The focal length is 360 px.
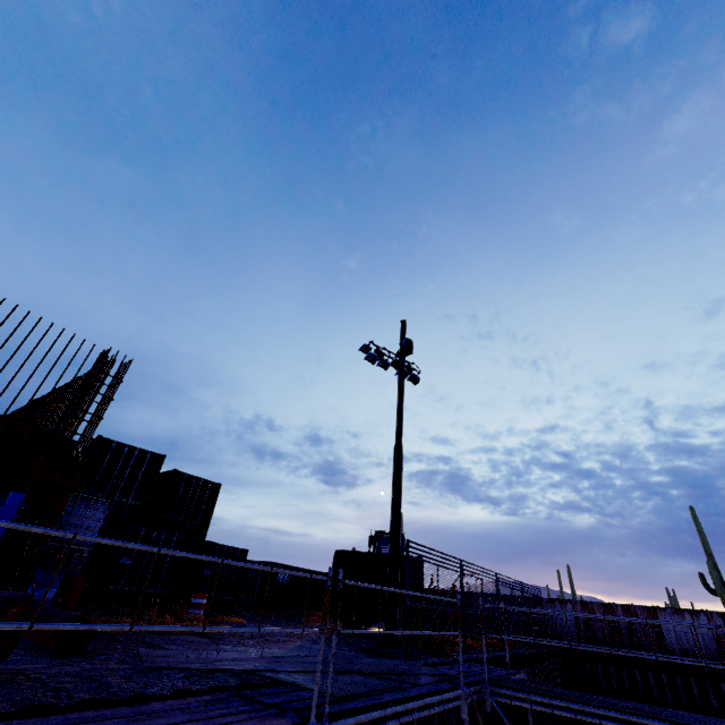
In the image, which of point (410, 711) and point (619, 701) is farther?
point (410, 711)

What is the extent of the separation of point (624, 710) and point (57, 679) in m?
8.19

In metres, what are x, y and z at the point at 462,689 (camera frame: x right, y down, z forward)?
(1.73, 5.63, 6.25)

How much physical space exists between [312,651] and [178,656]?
3419 mm

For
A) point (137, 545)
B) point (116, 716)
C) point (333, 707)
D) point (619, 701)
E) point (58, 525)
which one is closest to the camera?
point (137, 545)

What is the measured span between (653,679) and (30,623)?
80.2ft

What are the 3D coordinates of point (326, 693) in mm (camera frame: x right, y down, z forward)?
(-383, 3558, 3893)

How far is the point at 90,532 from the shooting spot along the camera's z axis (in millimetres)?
10062

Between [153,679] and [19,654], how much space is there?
217 centimetres

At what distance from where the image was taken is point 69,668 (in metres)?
4.64

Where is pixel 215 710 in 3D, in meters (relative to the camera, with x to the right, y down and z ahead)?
(-1.51, 3.58, 3.72)

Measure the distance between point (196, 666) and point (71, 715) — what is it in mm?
2477

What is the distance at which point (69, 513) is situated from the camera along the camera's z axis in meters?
9.79

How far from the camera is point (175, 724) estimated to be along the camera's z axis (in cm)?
326

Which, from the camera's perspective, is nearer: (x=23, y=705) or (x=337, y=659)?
(x=23, y=705)

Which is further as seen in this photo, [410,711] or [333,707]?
[410,711]

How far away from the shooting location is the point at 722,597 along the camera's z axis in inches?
991

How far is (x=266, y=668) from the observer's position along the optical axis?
570 centimetres

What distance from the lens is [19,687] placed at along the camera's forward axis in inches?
149

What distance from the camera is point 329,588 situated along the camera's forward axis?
427cm

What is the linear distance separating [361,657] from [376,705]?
4.22 metres

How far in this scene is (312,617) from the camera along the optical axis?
757 inches

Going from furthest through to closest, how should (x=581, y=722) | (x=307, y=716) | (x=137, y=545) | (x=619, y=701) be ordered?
1. (x=581, y=722)
2. (x=619, y=701)
3. (x=307, y=716)
4. (x=137, y=545)
